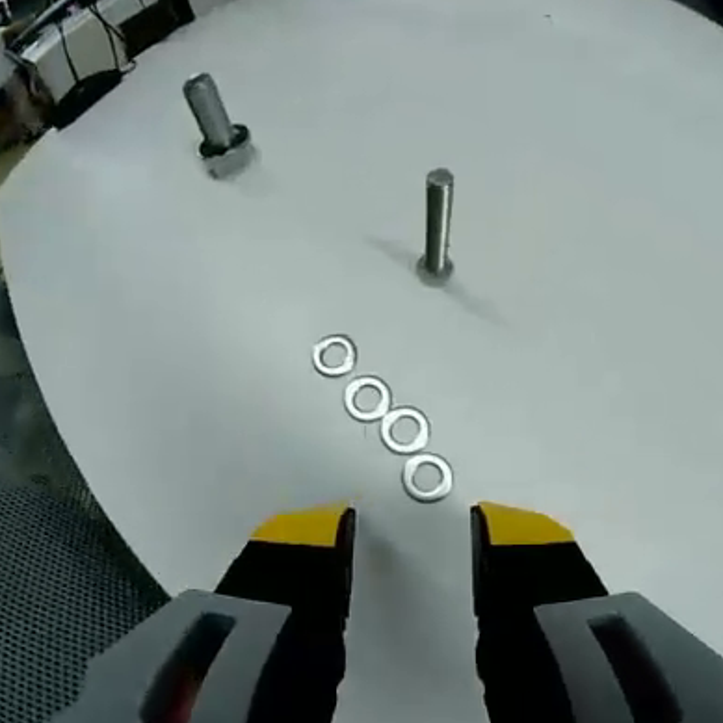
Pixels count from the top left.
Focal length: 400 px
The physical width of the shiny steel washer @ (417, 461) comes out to 0.02 m.
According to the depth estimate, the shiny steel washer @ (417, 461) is 0.14 m from the camera.
